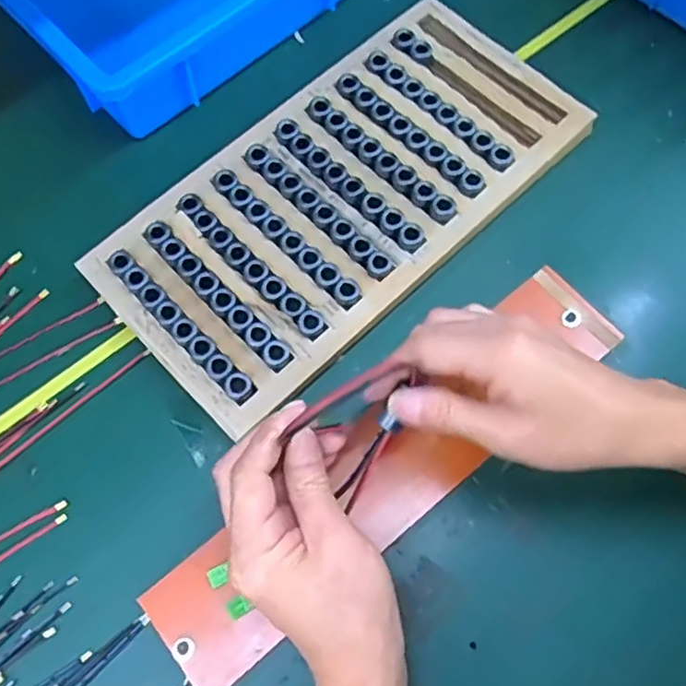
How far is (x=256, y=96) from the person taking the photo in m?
0.581

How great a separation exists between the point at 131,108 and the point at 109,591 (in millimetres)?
351

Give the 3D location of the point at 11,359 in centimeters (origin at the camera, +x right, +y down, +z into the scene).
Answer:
(-23.1, 1.1, 45.7)

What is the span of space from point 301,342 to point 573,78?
0.329 metres

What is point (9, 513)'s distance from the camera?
41.7 cm

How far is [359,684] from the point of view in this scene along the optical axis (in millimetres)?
326

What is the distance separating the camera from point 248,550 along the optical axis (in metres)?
0.331

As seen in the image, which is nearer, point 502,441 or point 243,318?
point 502,441

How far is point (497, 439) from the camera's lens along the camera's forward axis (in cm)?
35.0

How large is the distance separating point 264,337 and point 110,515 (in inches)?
5.88

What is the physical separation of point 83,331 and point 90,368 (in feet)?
0.093

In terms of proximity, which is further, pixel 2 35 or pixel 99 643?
pixel 2 35

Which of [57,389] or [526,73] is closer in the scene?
[57,389]

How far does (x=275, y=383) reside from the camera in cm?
42.8

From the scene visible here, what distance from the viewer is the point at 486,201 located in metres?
0.476

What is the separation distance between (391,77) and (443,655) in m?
0.399

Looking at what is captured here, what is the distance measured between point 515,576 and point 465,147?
0.961 feet

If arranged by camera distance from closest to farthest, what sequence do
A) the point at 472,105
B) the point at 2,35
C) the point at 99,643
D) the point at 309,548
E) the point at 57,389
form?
the point at 309,548
the point at 99,643
the point at 57,389
the point at 472,105
the point at 2,35

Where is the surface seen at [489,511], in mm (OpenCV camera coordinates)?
(92, 106, 425)

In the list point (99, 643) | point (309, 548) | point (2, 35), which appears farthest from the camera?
point (2, 35)

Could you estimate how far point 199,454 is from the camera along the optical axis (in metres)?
0.434

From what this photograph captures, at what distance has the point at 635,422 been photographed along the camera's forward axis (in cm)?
34.0

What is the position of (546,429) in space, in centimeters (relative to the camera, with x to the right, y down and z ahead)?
(10.2, 4.3, 33.9)
